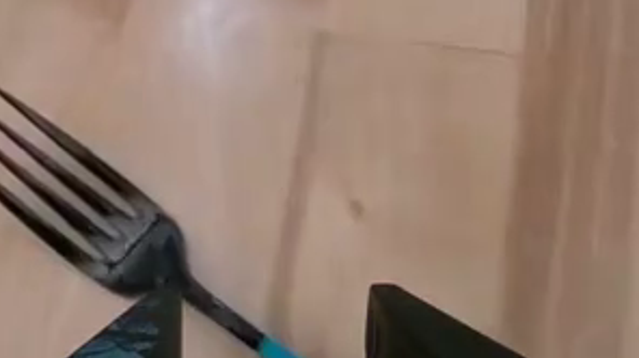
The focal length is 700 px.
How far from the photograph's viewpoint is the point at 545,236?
0.163 metres

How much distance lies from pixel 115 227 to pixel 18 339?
1.32 inches

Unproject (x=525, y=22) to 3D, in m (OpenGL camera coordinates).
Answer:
(0.048, 0.037, -0.178)

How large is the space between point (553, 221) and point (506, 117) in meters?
0.026

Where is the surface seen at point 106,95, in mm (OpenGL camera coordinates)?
(-52, 20, -167)

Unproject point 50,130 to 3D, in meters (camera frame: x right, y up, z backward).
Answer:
(-0.065, 0.012, -0.162)

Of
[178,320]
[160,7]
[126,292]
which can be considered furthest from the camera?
[160,7]

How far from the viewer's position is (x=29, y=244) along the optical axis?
0.155m

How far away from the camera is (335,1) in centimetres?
17.7

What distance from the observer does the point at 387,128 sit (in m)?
0.169

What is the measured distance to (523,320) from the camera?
0.516 feet

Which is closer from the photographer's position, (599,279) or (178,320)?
(178,320)

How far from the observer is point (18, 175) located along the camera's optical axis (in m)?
0.159

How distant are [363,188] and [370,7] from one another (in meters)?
0.046

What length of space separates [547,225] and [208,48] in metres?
0.088

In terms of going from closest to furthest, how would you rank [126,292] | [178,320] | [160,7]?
1. [178,320]
2. [126,292]
3. [160,7]

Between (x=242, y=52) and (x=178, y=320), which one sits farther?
(x=242, y=52)

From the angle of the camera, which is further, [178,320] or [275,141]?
[275,141]

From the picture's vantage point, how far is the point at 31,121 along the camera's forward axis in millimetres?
163

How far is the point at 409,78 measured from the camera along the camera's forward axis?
173mm

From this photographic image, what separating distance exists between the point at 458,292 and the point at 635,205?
0.143ft

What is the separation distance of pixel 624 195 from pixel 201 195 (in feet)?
0.308

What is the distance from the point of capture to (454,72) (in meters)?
0.174
